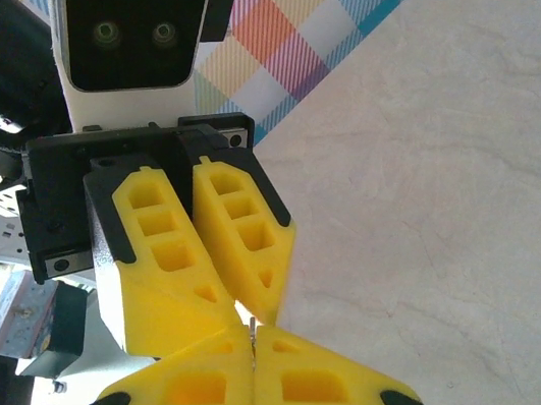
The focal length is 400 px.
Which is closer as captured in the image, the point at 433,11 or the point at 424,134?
the point at 424,134

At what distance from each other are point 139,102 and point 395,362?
15.06 inches

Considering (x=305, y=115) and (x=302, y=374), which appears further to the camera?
(x=305, y=115)

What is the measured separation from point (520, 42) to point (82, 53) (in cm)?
54.9

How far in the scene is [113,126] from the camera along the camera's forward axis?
156 millimetres

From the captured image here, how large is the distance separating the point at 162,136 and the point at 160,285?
6.8 centimetres

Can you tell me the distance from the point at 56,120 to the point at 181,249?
128 mm

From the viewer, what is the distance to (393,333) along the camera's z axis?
436mm

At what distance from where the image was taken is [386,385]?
0.216ft

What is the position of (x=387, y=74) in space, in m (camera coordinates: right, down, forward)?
(0.180, -0.197, 0.625)

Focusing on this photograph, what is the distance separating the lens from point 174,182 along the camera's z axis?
15.8 cm

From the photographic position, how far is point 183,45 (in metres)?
0.133

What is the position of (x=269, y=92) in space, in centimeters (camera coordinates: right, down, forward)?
(-0.3, -21.6, 77.9)

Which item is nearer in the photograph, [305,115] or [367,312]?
[367,312]

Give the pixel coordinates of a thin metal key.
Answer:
[252, 326]

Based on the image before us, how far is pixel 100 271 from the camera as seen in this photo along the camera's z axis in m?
0.131

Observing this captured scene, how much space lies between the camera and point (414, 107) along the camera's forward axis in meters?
0.561

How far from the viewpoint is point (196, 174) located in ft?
0.455
